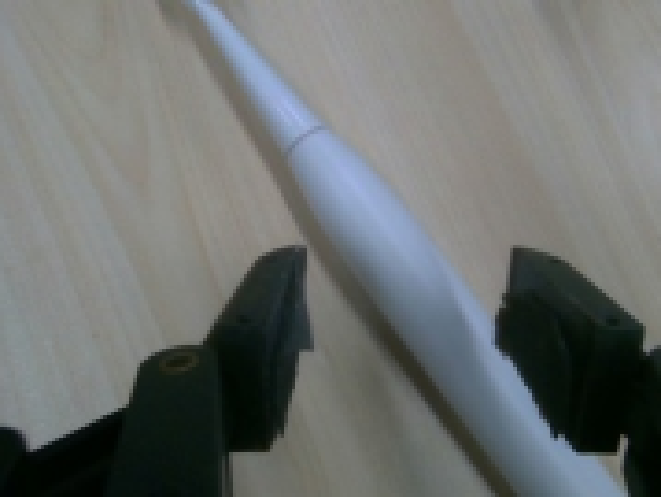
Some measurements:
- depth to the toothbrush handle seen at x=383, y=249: 13.0 cm
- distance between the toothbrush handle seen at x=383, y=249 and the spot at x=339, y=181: 2.4 cm
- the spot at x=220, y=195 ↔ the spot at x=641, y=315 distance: 15.5 cm
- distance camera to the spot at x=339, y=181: 13.5 cm
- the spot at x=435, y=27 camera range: 16.8 cm
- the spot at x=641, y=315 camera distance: 15.4 cm
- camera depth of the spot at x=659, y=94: 17.1 cm
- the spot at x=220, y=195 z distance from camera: 15.0 cm
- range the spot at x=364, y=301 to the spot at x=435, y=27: 10.7 cm
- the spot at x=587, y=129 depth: 16.6 cm
